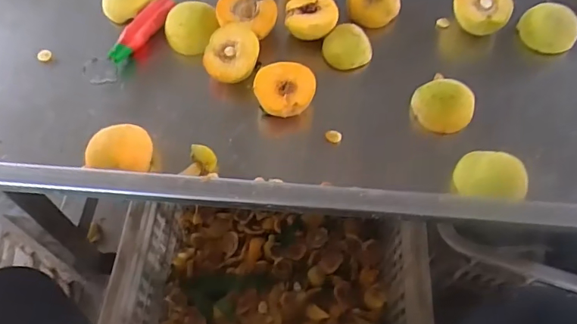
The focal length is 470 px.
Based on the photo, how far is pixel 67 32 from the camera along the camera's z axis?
56.8cm

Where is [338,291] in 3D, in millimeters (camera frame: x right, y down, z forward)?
(73, 187, 685)

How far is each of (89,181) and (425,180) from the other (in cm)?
30.8

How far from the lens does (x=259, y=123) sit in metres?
0.49

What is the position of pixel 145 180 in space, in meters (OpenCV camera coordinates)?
(-0.122, 0.016, 0.403)

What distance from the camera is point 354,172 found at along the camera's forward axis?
464 millimetres

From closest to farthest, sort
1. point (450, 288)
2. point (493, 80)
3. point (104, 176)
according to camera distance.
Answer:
point (104, 176) → point (493, 80) → point (450, 288)

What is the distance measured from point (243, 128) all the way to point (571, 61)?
0.37 m

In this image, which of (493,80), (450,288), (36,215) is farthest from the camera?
(450,288)

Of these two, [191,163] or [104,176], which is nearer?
[104,176]

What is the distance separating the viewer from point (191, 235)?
0.75 meters

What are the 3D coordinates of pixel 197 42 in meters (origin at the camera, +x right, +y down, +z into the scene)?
(-0.098, -0.129, 0.509)

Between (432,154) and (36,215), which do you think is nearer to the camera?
(432,154)

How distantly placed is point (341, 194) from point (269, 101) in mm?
129

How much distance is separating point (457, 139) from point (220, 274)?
1.307ft

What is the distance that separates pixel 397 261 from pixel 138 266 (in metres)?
0.34

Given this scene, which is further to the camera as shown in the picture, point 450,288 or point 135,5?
point 450,288

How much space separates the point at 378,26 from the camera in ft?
1.78

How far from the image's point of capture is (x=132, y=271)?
56.5cm

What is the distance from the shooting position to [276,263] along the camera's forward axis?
700 millimetres

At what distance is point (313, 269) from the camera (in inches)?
28.11

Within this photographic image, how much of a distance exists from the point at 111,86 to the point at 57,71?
0.07 meters

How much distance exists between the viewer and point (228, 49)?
493 millimetres
